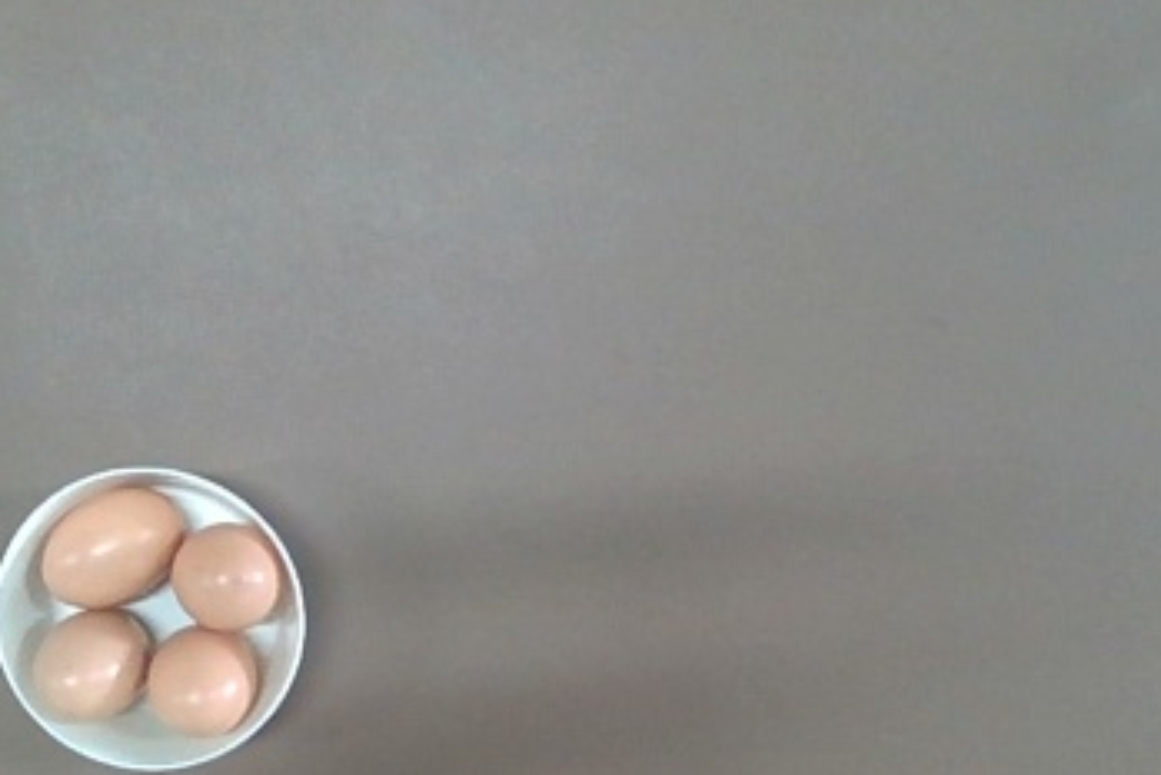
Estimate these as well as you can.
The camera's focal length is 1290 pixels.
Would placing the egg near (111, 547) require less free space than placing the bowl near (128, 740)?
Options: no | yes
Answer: yes
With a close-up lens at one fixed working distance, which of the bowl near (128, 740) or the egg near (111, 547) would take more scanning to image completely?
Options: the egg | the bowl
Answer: the bowl
